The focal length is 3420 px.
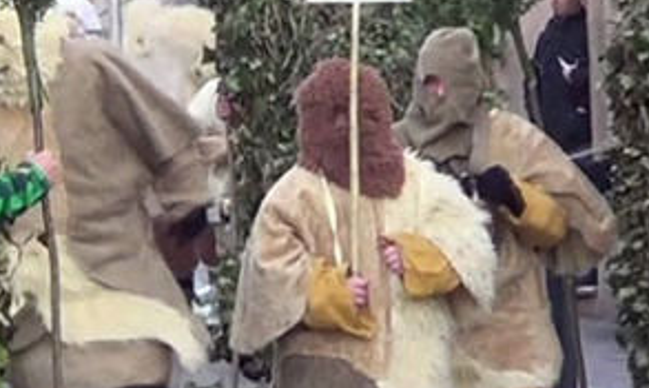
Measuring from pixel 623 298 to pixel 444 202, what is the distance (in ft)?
7.37

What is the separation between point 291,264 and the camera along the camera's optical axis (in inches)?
386

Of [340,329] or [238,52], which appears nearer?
[340,329]

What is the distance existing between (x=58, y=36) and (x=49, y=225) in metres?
1.97

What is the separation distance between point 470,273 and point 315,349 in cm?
50

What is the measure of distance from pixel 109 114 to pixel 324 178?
1042mm

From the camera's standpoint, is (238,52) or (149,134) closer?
(149,134)

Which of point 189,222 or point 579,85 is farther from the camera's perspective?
point 579,85

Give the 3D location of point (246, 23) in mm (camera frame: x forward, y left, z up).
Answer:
(15232, 345, 760)

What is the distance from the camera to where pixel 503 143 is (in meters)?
10.8

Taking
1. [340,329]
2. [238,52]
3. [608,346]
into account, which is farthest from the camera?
[608,346]

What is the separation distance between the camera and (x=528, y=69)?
12483mm

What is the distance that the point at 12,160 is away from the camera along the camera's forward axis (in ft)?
34.5

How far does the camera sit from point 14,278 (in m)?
9.93

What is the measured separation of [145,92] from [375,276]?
1.21 meters

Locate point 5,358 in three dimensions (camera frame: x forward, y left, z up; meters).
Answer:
(8.65, 0.81, -0.42)

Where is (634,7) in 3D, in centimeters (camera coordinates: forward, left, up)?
(1214, -110, 66)

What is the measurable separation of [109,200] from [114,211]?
0.05 m

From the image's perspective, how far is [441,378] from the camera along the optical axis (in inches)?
393

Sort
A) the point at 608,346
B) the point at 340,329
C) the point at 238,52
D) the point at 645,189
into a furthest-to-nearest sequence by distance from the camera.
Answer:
the point at 608,346
the point at 238,52
the point at 645,189
the point at 340,329

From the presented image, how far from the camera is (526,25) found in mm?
22963

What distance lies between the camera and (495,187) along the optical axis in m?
10.5

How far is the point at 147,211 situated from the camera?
35.9 feet
